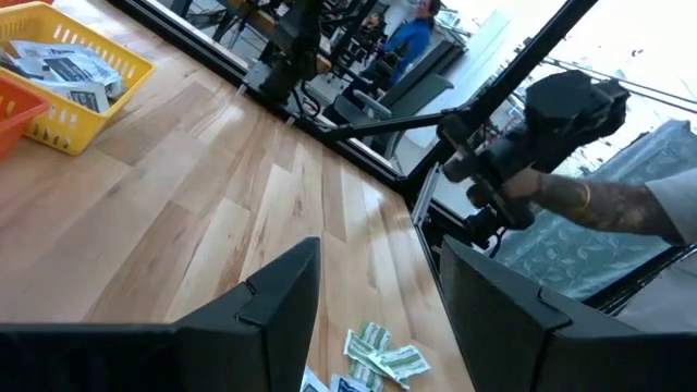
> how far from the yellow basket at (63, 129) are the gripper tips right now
12.4 inches
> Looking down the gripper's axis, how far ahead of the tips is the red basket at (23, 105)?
6.4 inches
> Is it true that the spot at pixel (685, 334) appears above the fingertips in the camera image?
no
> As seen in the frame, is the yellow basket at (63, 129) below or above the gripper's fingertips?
above
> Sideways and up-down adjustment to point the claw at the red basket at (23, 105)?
9.7 inches to the left and 1.3 inches up
